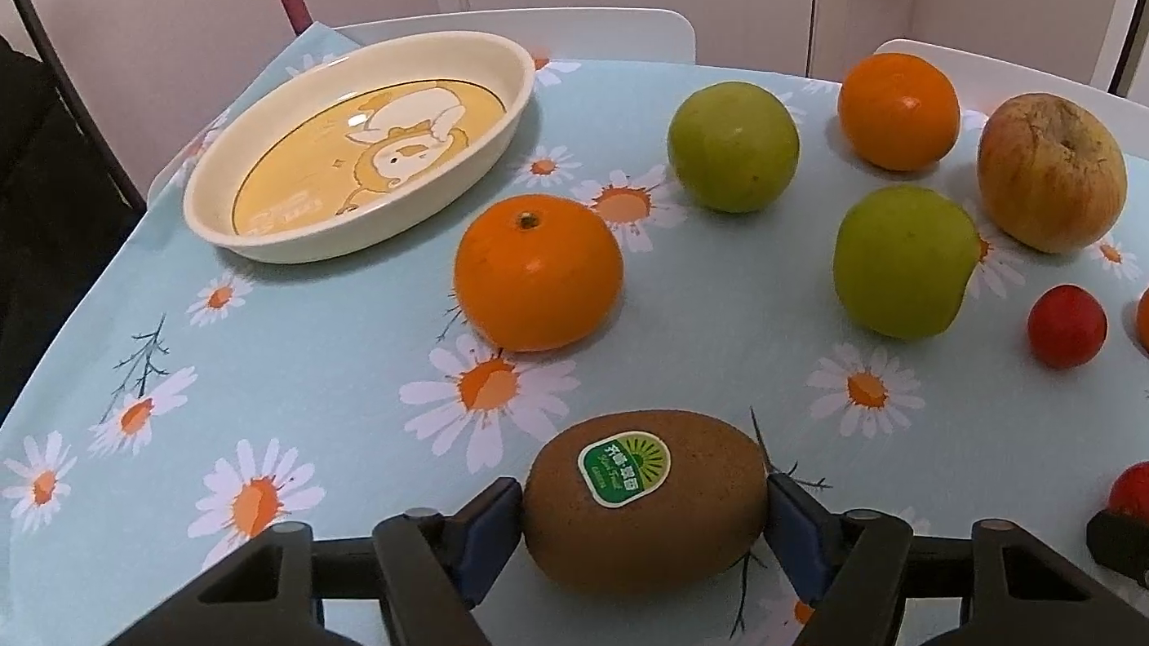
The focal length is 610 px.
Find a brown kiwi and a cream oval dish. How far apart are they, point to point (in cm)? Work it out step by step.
Brown kiwi: pixel (694, 512), depth ~ 12.9 cm
Cream oval dish: pixel (354, 152), depth ~ 30.0 cm
Offset in the image plane ~ 22.5 cm
Depth offset = 30.0 - 12.9 = 17.1 cm
Distance = sqrt(offset in the image plane**2 + depth offset**2) = sqrt(22.5**2 + 17.1**2) = 28.3 cm
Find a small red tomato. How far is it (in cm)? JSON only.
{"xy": [1066, 320], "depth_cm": 18.3}
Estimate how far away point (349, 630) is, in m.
0.15
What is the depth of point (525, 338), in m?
0.20
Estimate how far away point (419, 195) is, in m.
0.23
